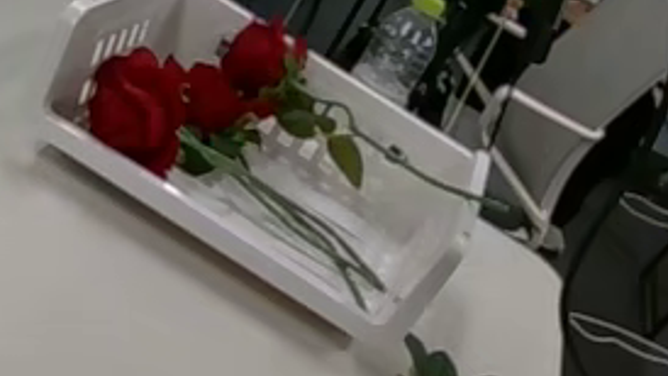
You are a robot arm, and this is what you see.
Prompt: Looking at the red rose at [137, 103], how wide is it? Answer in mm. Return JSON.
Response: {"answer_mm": 78}

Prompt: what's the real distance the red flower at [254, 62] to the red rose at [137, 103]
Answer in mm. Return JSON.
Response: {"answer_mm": 161}

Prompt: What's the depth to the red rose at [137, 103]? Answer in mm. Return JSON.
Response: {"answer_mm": 773}

